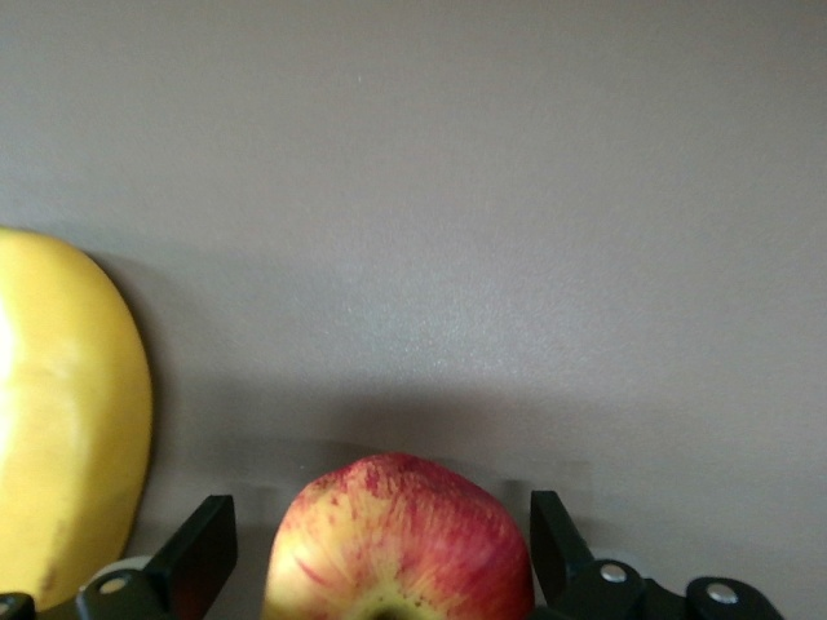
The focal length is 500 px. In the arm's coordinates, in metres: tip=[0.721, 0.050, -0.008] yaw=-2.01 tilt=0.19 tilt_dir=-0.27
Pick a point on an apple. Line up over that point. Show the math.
Apple: pixel (402, 549)
Where the gripper would land: (386, 504)
Error right in the picture ~ 0.009 m
Error up in the picture ~ 0.005 m (measured parallel to the ground, though from here the point appears below the landing spot)
Picture right, in the arm's axes = (cos(yaw), sin(yaw)) = (cos(-2.01), sin(-2.01)) = (-0.425, -0.905)
Picture up, in the arm's axes = (-sin(yaw), cos(yaw)) = (0.905, -0.425)
Move = error right * picture right + error up * picture up = 0.009 * (-0.425, -0.905) + 0.005 * (0.905, -0.425) = (0.001, -0.010) m
Target = tip + move = (0.721, 0.050) + (0.001, -0.010) = (0.722, 0.040) m
Length of the move = sqrt(0.001**2 + (-0.010)**2) = 0.010 m
Lined up before moving (within 0.02 m)? 0.010 < 0.02, so yes
